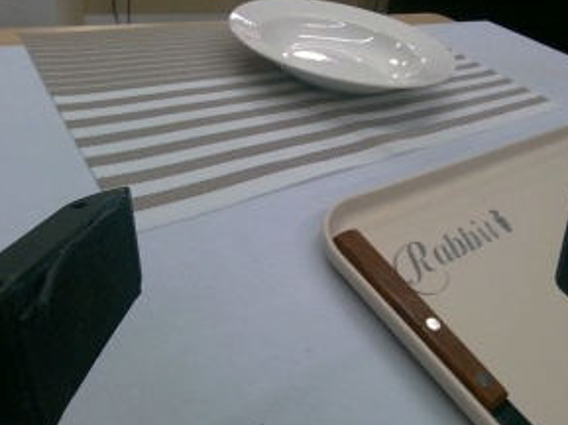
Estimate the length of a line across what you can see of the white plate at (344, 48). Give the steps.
Actual size ~ 19.9 cm
Edge pixels: (231, 20), (448, 75)
Apparent size = sqrt((448 - 231)**2 + (75 - 20)**2) = 224 px
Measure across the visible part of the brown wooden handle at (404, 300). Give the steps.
Actual size ~ 9.6 cm
Edge pixels: (342, 233), (498, 402)
Apparent size = sqrt((498 - 342)**2 + (402 - 233)**2) = 230 px
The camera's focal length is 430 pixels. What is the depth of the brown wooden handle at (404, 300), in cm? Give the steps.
Distance from the camera = focal length * actual size / apparent size = 430 * 9.6 / 230 = 17.9 cm
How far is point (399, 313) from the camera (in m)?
0.185
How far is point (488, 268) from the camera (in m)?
0.230
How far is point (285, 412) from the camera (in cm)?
15.5
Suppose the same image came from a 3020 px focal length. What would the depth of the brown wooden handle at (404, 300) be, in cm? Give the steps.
Distance from the camera = focal length * actual size / apparent size = 3020 * 9.6 / 230 = 126.1 cm
